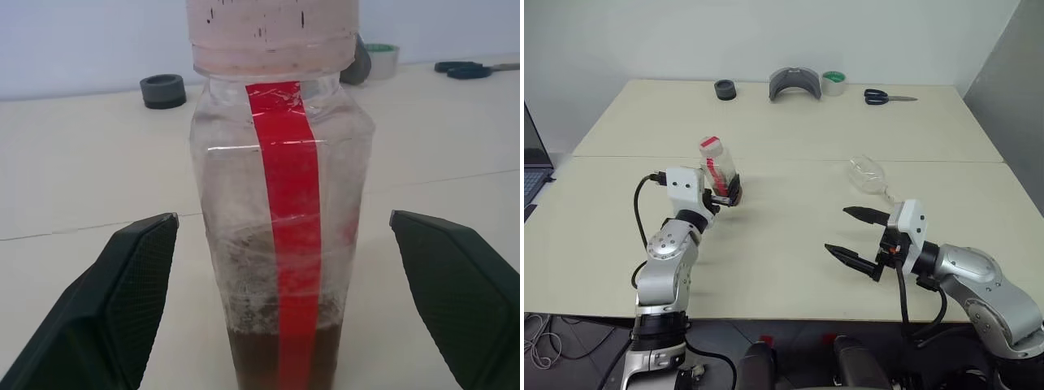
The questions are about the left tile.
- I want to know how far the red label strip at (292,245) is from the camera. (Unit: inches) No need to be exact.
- 3 inches.
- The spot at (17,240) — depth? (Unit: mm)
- 243 millimeters.
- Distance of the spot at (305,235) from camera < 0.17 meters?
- Yep.
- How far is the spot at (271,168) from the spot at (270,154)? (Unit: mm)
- 3 millimeters.
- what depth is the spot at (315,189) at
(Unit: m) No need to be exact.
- 0.08 meters.
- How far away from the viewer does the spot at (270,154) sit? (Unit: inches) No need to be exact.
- 3 inches.
